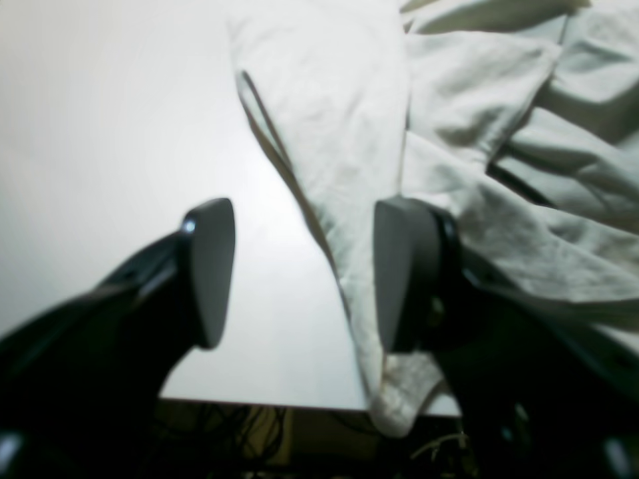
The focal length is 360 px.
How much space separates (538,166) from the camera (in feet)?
0.754

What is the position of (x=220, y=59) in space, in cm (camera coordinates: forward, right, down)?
(31.1, -8.6, -15.5)

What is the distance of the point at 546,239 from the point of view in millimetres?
196

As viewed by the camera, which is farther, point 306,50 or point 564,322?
point 306,50

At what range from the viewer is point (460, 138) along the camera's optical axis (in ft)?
0.788

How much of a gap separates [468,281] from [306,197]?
0.534ft

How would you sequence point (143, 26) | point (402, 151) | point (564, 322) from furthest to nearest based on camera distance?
point (143, 26), point (402, 151), point (564, 322)

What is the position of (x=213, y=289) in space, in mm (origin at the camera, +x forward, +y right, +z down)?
(92, -27, 13)

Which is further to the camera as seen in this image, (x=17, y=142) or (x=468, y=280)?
(x=17, y=142)

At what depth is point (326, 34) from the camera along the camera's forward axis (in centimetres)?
30.8

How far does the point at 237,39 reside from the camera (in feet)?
1.045

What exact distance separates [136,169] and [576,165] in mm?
293

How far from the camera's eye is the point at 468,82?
0.260 metres

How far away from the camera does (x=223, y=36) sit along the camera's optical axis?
325 millimetres

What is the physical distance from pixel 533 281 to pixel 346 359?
0.108m

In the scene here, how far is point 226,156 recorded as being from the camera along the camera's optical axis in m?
0.264

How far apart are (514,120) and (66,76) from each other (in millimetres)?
375

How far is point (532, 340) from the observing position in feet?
0.207

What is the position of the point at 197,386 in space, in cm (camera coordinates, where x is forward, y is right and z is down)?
(19.6, -6.7, 8.1)

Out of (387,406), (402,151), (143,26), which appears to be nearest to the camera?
(387,406)

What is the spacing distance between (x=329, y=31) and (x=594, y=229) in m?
0.248

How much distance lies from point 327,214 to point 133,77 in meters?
0.231

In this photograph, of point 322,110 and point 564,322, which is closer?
point 564,322
